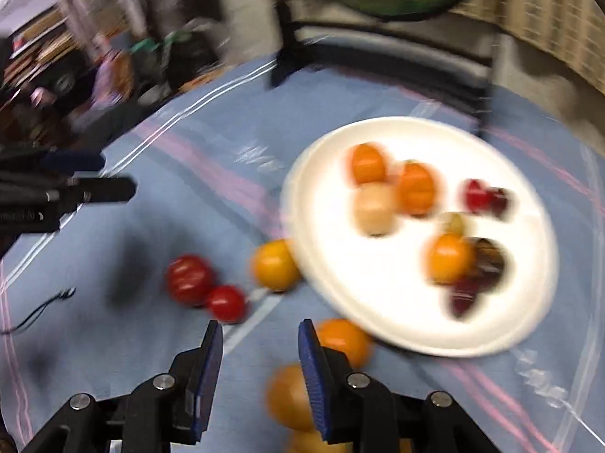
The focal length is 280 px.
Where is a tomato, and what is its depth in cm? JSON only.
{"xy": [224, 302], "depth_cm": 20.3}
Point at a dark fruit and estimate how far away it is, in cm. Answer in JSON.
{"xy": [477, 196], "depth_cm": 19.7}
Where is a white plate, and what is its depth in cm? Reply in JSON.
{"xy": [373, 279], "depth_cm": 20.5}
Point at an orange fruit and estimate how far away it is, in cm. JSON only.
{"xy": [339, 335], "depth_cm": 16.6}
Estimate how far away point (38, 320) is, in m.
0.26
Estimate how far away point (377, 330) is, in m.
0.16
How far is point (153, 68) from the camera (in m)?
1.50
